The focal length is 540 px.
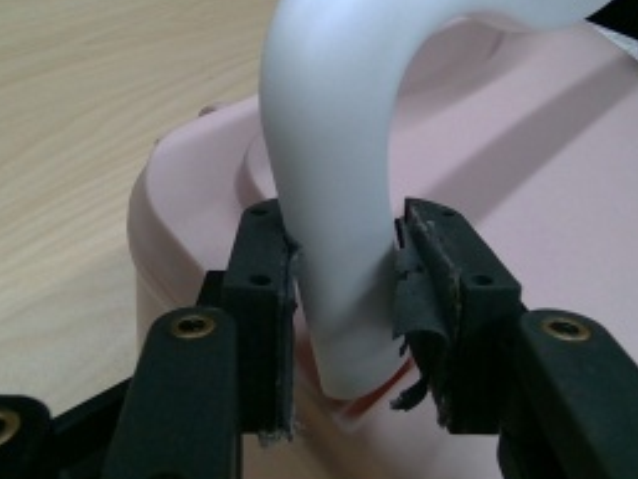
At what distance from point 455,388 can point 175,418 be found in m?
0.042

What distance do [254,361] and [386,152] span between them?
0.123 feet

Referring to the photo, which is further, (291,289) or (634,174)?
(634,174)

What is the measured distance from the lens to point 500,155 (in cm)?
18.4

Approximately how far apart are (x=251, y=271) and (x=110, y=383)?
187 mm

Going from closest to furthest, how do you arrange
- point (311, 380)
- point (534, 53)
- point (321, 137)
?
point (321, 137)
point (311, 380)
point (534, 53)

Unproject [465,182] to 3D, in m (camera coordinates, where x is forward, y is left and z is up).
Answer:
(0.172, -0.046, 0.018)

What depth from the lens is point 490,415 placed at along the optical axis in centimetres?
8.1

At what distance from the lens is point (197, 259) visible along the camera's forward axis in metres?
0.116

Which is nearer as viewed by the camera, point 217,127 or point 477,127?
point 217,127

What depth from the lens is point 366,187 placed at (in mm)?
84

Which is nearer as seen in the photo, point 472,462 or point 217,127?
point 472,462

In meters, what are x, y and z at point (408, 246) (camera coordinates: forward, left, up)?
(0.098, -0.016, -0.001)

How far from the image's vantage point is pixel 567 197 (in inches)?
7.10

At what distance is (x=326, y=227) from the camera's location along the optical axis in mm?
86

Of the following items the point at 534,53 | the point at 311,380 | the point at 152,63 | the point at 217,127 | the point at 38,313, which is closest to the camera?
the point at 311,380

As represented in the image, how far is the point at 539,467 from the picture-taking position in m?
0.069

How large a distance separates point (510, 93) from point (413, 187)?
2.89 inches

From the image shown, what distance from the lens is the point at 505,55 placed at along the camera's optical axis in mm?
219

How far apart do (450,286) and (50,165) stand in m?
0.278

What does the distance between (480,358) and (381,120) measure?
38 mm

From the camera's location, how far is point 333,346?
0.311 feet

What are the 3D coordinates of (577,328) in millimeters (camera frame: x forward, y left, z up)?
(71, -33, -12)
